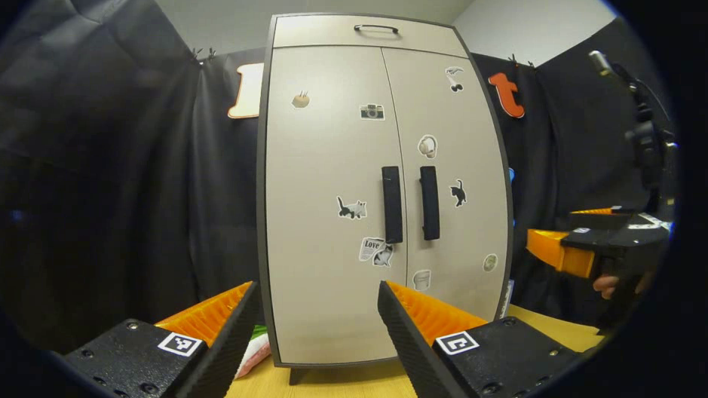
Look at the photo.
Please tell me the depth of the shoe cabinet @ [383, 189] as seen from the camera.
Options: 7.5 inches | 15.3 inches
15.3 inches
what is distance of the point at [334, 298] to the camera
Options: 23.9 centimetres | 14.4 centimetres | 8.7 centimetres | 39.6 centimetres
39.6 centimetres
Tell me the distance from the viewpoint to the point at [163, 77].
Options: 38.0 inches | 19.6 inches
19.6 inches
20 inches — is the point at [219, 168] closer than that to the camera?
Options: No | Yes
No
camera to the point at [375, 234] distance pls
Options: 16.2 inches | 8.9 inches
16.2 inches
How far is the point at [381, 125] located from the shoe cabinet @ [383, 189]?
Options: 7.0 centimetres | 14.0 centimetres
14.0 centimetres
